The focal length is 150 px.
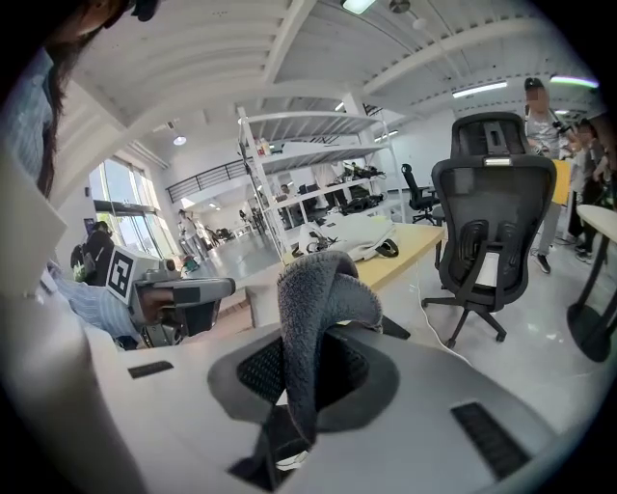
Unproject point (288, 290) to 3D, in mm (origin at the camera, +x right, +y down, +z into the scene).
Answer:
(-10, 23, 80)

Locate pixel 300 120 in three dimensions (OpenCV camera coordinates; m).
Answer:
(-0.078, -1.432, 1.281)

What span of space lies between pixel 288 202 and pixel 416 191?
228.1 centimetres

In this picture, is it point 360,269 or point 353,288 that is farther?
point 360,269

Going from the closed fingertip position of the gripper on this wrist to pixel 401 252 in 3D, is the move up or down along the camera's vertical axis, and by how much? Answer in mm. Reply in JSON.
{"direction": "up", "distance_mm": 47}

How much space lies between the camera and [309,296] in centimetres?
7.8

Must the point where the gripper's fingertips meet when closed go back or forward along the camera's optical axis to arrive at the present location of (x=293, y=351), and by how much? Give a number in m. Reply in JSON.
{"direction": "back", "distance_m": 0.034}

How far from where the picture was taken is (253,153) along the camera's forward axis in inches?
42.81

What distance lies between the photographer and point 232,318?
4.621 ft

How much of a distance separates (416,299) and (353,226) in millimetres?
972

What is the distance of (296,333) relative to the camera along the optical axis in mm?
72

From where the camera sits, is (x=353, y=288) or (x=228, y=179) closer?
(x=353, y=288)

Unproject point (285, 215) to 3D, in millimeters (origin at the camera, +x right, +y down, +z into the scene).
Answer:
(-647, -1051, 4273)

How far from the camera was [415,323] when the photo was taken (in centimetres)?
85.4

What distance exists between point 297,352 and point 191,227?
509.2 cm

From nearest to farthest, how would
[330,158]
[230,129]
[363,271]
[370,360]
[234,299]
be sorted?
[370,360] → [363,271] → [234,299] → [330,158] → [230,129]

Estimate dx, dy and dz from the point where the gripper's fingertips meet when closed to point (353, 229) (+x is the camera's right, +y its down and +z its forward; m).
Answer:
(0.208, -0.147, 0.510)

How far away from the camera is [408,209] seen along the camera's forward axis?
310.3 centimetres

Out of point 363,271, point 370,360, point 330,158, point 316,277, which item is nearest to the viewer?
point 370,360

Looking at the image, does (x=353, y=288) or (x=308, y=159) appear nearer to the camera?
(x=353, y=288)

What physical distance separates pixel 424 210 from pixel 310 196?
7.738 ft

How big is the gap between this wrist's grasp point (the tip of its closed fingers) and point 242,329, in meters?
1.47

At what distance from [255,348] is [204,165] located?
24.127 feet

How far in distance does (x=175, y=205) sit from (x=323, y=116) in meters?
6.66

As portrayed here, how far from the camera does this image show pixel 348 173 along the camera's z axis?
1671 millimetres

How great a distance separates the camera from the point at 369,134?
202.5 cm

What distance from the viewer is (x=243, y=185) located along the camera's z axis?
5613mm
